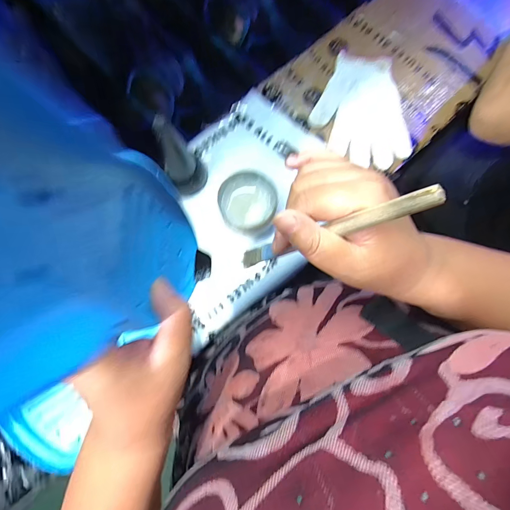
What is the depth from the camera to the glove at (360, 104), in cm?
49.9
